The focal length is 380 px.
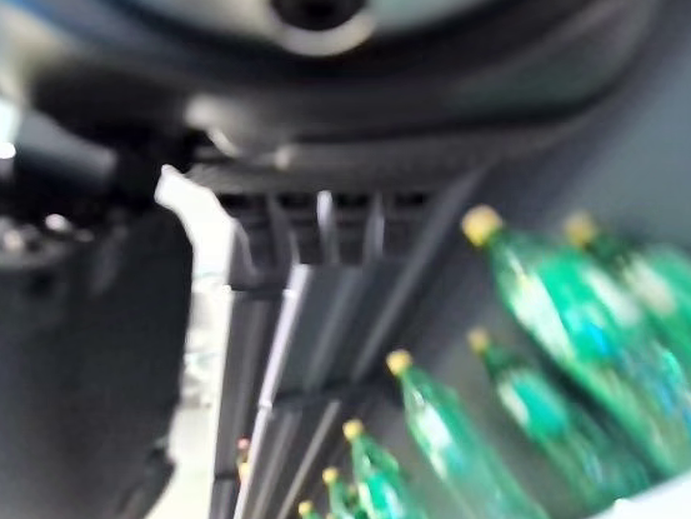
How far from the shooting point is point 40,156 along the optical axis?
0.063 metres

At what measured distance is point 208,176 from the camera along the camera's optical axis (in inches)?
2.94

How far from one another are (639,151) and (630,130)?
12 mm

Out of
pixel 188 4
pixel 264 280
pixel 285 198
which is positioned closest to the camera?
pixel 188 4

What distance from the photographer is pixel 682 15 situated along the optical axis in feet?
0.600

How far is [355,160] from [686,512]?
7.25 inches

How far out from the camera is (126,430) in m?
0.081

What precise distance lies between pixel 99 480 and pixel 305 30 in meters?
0.097

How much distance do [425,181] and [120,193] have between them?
58 mm

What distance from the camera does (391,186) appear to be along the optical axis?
8.1 cm

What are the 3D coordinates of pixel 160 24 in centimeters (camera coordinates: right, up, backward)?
(-2.2, 2.7, -4.5)

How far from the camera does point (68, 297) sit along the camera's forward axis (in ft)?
0.203

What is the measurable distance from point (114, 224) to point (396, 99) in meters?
0.052

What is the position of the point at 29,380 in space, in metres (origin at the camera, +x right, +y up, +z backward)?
(-0.057, -0.022, -0.065)

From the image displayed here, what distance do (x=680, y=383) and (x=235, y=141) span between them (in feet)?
0.678

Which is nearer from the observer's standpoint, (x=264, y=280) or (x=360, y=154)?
(x=360, y=154)

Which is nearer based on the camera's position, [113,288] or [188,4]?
[188,4]

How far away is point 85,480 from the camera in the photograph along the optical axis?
0.077 metres

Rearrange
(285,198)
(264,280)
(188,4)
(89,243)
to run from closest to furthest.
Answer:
(188,4)
(89,243)
(285,198)
(264,280)

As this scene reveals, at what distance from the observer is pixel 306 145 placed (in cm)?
5.8

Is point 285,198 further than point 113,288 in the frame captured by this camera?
Yes

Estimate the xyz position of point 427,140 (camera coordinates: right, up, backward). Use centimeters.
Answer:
(1.3, 1.8, -5.9)

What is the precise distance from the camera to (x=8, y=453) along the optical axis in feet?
0.228
